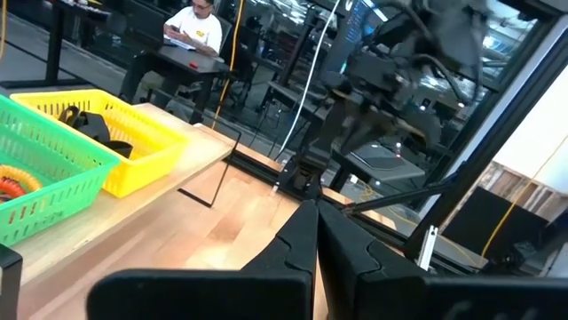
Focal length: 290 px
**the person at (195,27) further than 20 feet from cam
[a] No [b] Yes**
a

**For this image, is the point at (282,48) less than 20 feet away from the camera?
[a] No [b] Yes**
b

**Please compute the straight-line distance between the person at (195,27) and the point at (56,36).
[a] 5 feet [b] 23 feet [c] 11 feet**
a

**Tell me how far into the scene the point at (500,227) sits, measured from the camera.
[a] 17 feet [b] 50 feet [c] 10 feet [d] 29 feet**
c

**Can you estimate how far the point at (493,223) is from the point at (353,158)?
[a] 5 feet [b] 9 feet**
b

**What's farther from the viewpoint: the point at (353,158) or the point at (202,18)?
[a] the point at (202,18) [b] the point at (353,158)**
a

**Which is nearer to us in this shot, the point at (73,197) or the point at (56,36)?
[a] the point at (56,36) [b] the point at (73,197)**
b

